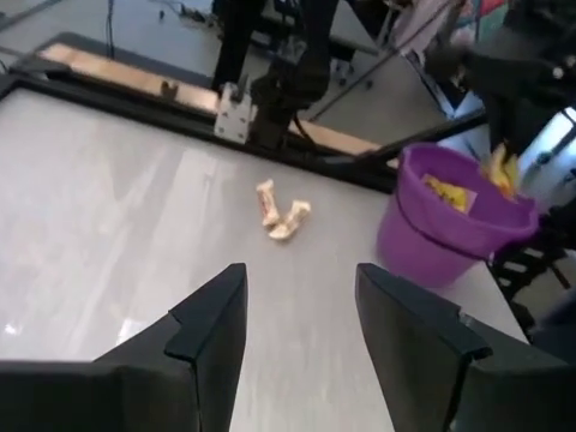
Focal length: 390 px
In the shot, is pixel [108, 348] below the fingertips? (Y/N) Y.
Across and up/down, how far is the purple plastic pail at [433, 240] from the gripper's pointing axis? Right by 0.173m, down by 0.113m.
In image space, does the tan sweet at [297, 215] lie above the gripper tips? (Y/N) Y.
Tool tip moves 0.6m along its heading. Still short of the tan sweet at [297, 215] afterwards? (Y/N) N.
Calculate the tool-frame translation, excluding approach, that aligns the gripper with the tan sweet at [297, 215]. Right by 0.027m, down by 0.111m.
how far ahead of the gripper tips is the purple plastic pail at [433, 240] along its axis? ~0.300m.
